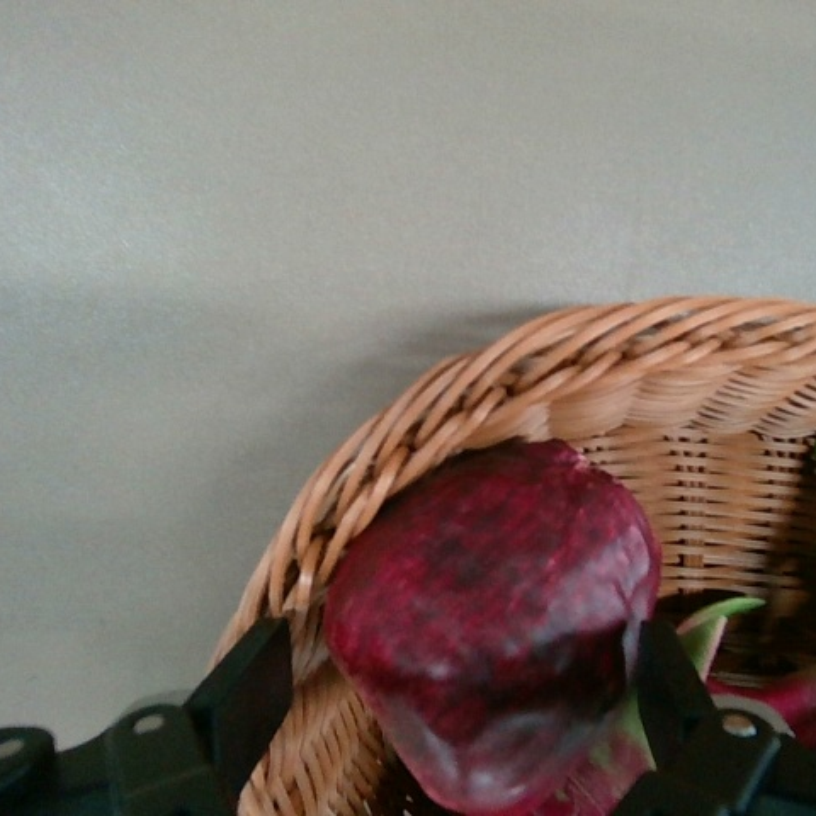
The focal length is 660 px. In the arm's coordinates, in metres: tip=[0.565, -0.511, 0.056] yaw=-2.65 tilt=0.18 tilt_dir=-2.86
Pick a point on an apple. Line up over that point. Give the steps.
Apple: at (492, 616)
Spot straight below the gripper: (463, 664)
Offset right in the picture ≈ 0.003 m
Offset up in the picture ≈ 0.027 m
Picture right, in the arm's axes = (cos(yaw), sin(yaw)) = (cos(-2.65), sin(-2.65)) = (-0.882, -0.472)
Picture up, in the arm's axes = (-sin(yaw), cos(yaw)) = (0.472, -0.882)
Move = offset right × picture right + offset up × picture up = 0.003 × (-0.882, -0.472) + 0.027 × (0.472, -0.882) = (0.010, -0.025) m
Target = tip + move = (0.565, -0.511) + (0.010, -0.025) = (0.575, -0.536) m
Distance to move = √(0.010² + (-0.025)²) = 0.027 m
Lined up to begin with (within 0.02 m)? 0.027 ≥ 0.02, so no
